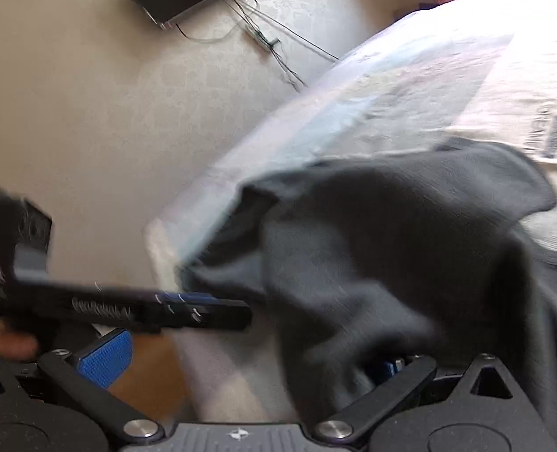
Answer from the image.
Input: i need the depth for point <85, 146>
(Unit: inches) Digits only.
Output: 53.7
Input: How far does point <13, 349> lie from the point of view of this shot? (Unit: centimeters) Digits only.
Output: 14.6
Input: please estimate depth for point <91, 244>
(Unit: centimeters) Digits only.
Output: 143.4
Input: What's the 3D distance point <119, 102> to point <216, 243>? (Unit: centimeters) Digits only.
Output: 134.9
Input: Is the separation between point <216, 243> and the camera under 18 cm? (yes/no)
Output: no
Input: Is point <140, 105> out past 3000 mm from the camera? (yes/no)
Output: no
